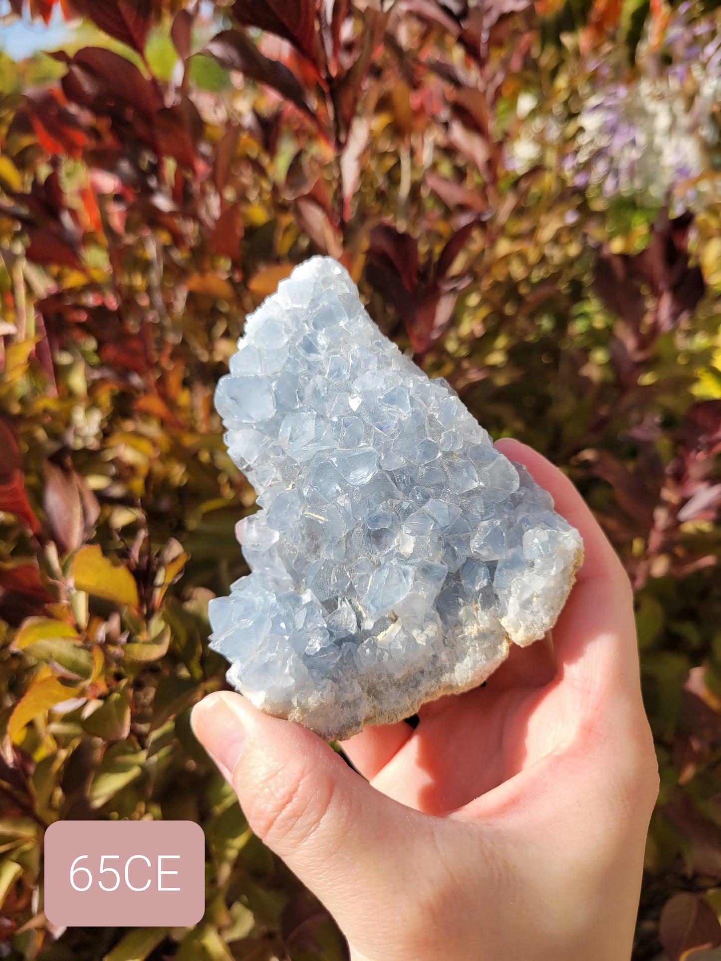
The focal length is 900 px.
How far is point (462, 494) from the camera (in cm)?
19.8
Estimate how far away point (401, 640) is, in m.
0.188
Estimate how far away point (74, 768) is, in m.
0.234
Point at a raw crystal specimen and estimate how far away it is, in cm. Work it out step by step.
Pixel: (371, 522)
Endpoints: (298, 268), (421, 702)
Span in the image = √((421 − 298)² + (702 − 268)²) = 451 px
Physical span ≈ 9.7 cm
Distance = focal length × physical span / span in the image = 900 × 9.7 / 451 = 19.4 cm
